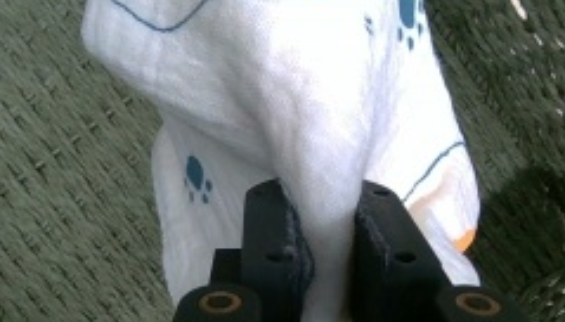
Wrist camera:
Operator: what depth is the spot at 542,190 at
A rough figure will do. Say it as you would aloud.
Robot: ten inches
Operator: What's the range from the camera to the spot at 53,226? A rough figure will do. Say it as you would aloud.
Robot: nine inches
Operator: Need depth of the white printed cloth near 291,84 from the camera. A rough figure will do. Say it as you would aloud.
Robot: four inches
Operator: depth from camera for the spot at 306,22
A rough figure will do. Say it as you would aloud.
Robot: four inches
Operator: Could you estimate how far the spot at 530,43 is from the camera? A rough figure will do. Say it as you would aloud.
Robot: seven inches
